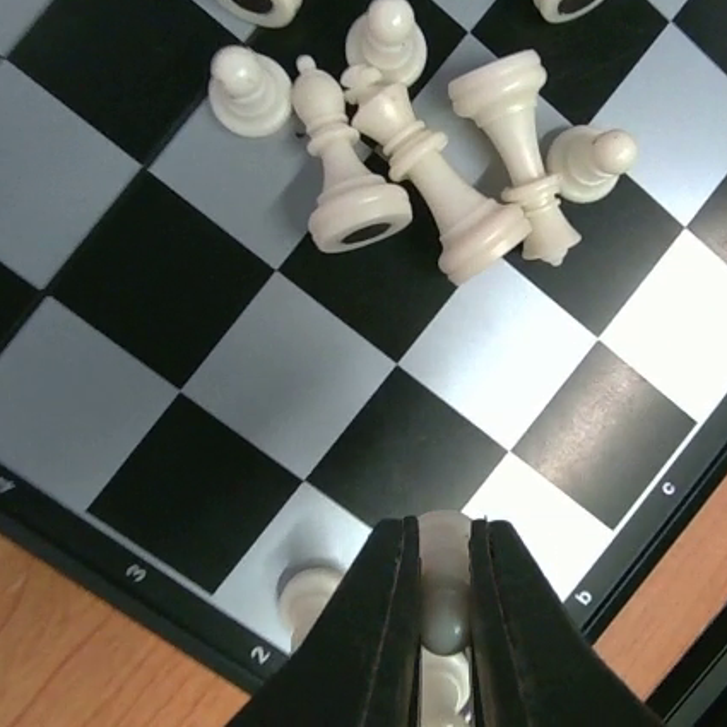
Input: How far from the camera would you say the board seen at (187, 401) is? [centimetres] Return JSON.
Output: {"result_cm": 13.6}
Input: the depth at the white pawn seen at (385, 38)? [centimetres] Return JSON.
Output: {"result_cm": 11.5}
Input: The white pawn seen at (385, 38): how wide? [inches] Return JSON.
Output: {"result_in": 0.6}
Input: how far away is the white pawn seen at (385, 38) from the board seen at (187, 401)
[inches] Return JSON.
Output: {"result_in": 3.2}
